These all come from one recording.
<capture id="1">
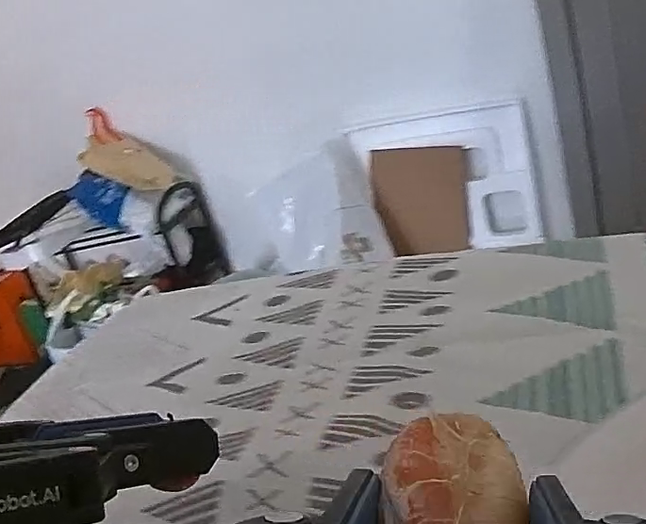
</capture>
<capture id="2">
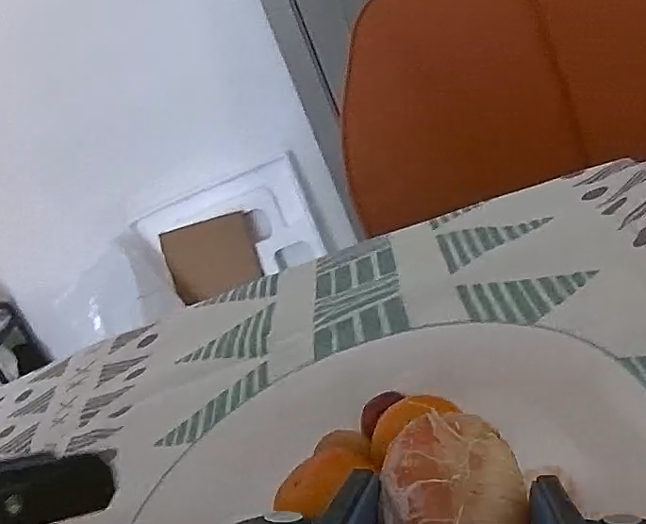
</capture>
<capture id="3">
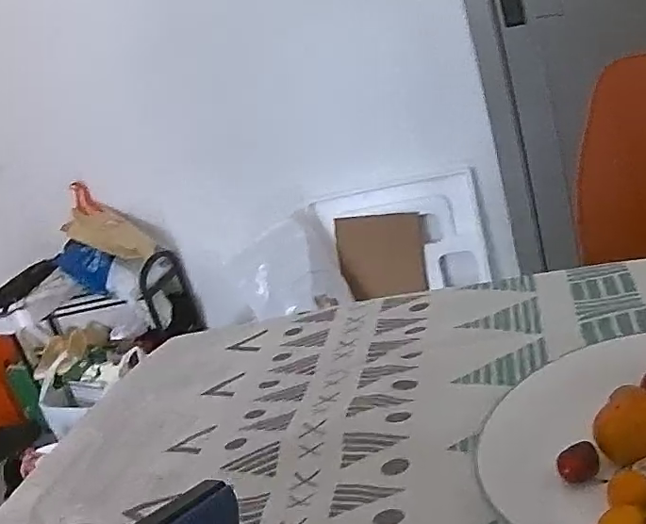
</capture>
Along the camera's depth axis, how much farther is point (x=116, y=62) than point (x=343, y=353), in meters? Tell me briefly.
Roughly 1.39 meters.

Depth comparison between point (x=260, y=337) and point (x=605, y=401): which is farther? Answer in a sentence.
Point (x=260, y=337) is further away.

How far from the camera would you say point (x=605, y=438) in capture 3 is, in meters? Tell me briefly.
Maybe 0.36 meters.

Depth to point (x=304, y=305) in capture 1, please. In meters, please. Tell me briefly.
0.50 meters or so.

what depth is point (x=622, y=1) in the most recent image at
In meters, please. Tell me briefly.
Roughly 1.55 meters.

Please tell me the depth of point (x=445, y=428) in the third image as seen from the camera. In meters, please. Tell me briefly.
Depth: 0.46 meters.

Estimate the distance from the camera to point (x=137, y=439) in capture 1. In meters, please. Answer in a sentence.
It's roughly 0.19 meters from the lens.

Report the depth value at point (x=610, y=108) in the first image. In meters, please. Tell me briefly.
Close to 1.52 meters.

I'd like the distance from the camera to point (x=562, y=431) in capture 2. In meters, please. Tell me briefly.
Somewhere near 0.23 meters.

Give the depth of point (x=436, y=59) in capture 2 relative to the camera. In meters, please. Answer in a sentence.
I'd estimate 0.69 meters.

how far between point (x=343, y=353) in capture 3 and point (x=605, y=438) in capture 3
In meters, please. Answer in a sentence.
I'd say 0.29 meters.

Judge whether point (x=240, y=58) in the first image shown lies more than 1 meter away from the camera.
yes

